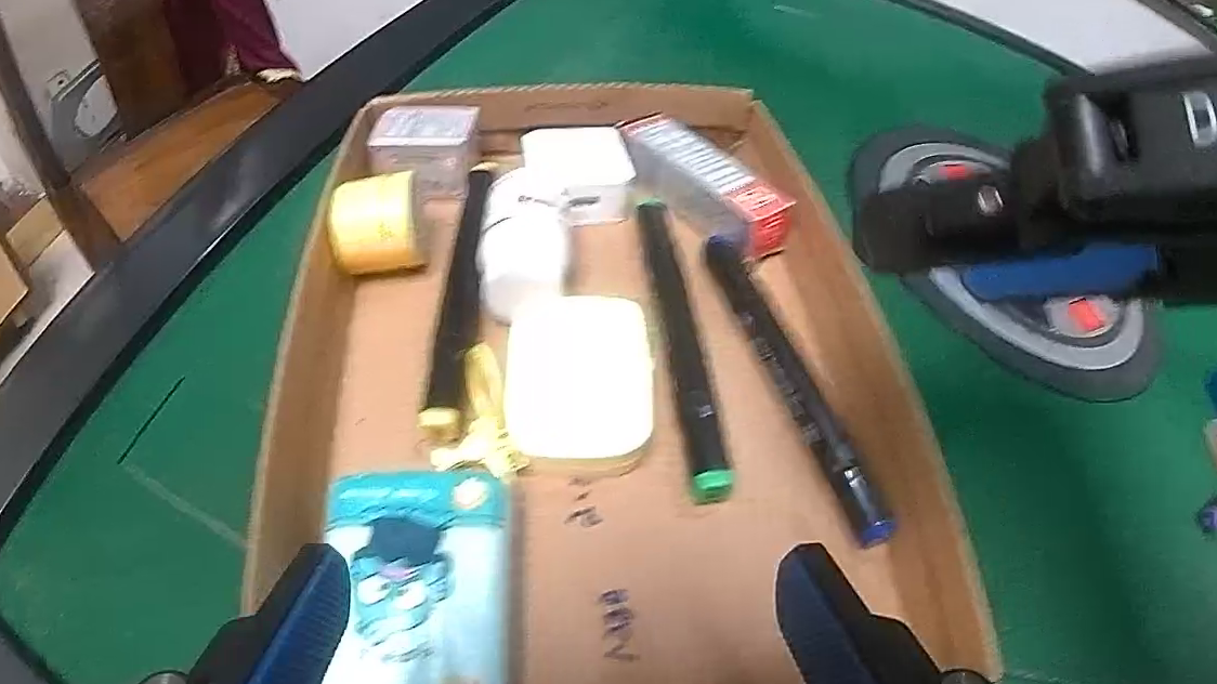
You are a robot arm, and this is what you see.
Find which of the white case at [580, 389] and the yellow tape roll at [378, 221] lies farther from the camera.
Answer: The yellow tape roll lies farther out.
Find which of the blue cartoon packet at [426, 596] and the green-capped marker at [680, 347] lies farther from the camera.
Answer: The green-capped marker lies farther out.
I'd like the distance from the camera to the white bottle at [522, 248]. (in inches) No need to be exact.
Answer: The camera is 10 in from the white bottle at [522, 248].
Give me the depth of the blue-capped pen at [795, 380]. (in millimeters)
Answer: It's about 238 mm away.
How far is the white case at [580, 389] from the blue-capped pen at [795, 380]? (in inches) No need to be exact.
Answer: Approximately 3 in.
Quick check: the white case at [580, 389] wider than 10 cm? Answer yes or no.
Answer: No.
